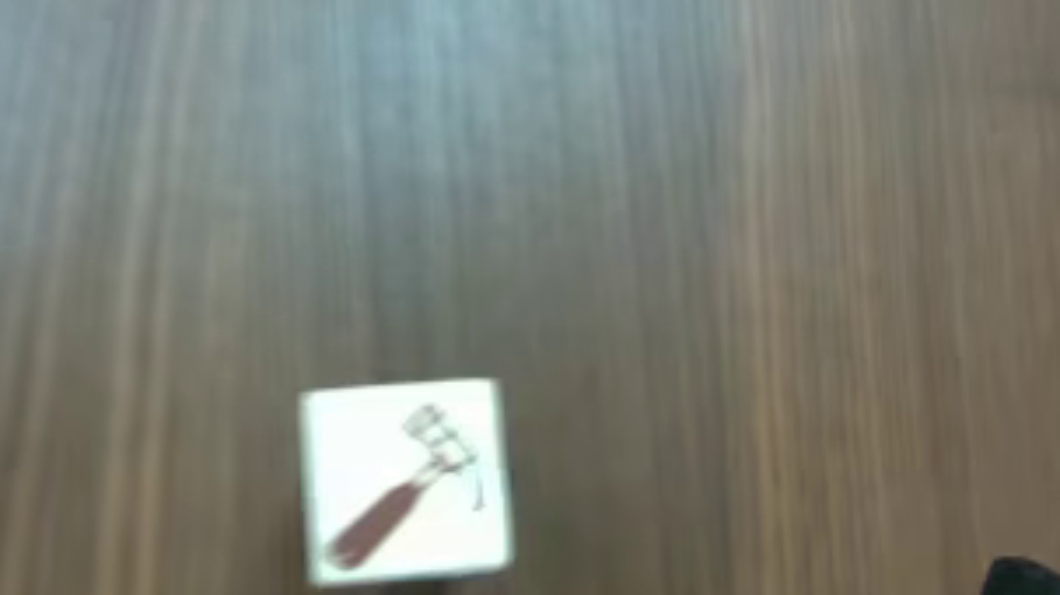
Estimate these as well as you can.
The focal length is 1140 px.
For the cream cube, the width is 3.1cm.
